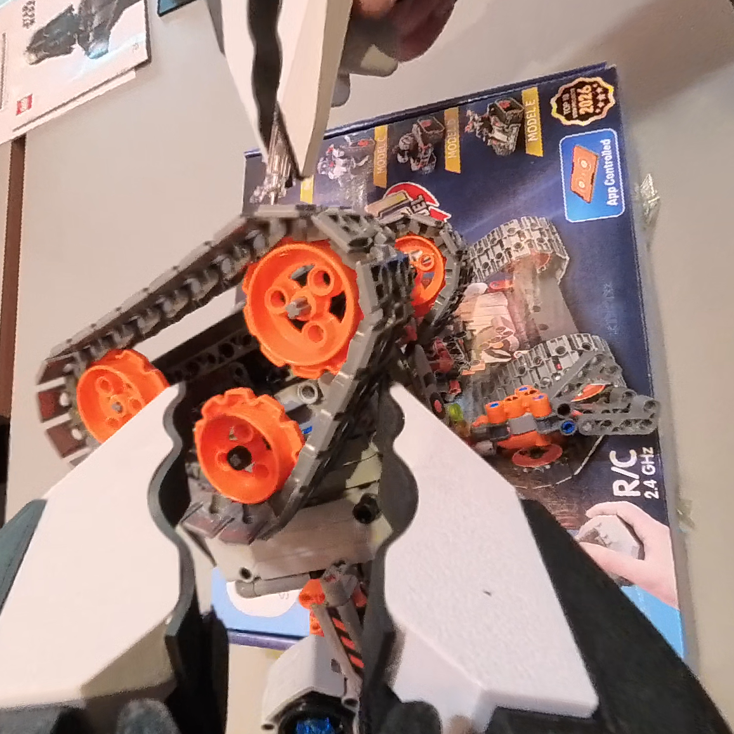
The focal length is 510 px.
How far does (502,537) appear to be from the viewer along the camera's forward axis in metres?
0.085

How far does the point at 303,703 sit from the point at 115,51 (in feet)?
2.016

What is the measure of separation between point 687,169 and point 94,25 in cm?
57.1

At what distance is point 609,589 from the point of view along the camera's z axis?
7.7 centimetres

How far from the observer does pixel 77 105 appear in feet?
1.730

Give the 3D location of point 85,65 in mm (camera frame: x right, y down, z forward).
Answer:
(-295, -308, 541)

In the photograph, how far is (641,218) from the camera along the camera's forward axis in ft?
1.163

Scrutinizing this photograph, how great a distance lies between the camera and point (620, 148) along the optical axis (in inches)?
12.31

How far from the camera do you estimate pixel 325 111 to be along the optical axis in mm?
206

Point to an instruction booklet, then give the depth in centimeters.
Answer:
(45, 42), 57.6 centimeters

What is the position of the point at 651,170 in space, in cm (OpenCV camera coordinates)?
(16.9, -11.4, 36.8)

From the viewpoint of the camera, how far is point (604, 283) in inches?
11.26

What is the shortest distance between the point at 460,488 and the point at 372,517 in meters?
0.066

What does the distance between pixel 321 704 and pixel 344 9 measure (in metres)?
0.254

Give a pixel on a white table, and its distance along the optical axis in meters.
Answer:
(137, 174), 0.473 meters

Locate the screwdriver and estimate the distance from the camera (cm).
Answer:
[271,167], 21.2 cm

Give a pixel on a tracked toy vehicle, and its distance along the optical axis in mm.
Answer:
[302,292], 136 mm

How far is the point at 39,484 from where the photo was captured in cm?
37.9

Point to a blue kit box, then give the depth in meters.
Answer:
[599,292], 0.285 meters
